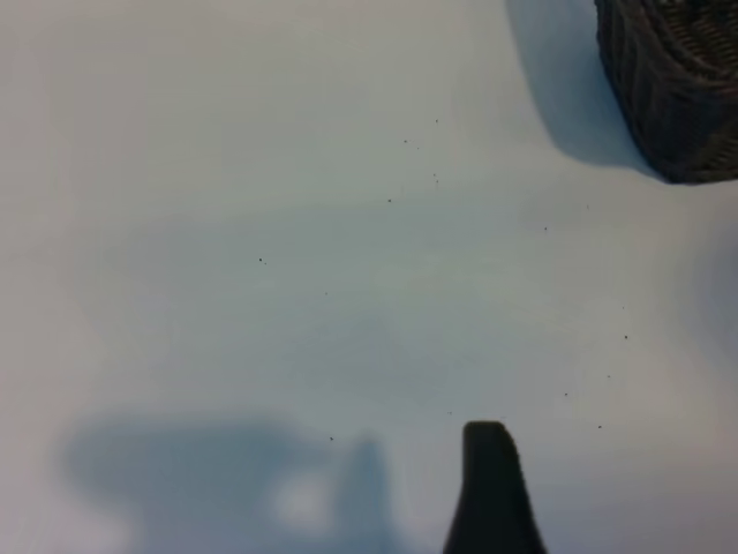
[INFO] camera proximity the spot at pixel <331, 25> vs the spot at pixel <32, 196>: spot at pixel <32, 196>
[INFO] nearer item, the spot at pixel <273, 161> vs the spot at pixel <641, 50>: spot at pixel <641, 50>
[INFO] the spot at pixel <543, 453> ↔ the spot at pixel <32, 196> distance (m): 0.399
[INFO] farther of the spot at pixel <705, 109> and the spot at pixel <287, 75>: spot at pixel <287, 75>
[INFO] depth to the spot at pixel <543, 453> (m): 0.352
